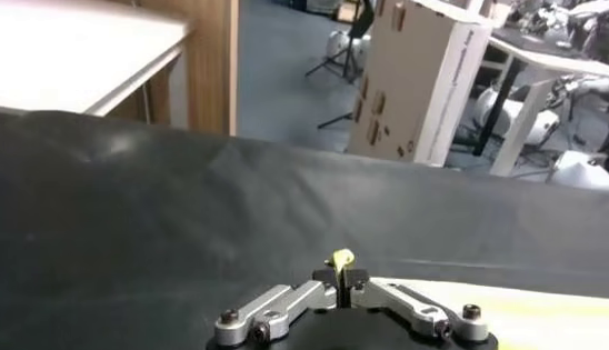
estimated 3D distance, the spot at pixel x=449, y=328 to the spot at pixel x=440, y=163 (m):
1.026
distance to the spot at pixel x=558, y=181 minus distance to the spot at pixel x=585, y=252 (m):
1.532
the spot at pixel x=568, y=126 depth (m):
3.077
the spot at pixel x=449, y=328 z-depth (m):
0.158
the spot at pixel x=482, y=146 to the spot at pixel x=558, y=181 straight line (m):
0.484
the spot at pixel x=440, y=163 depth value (m):
1.115
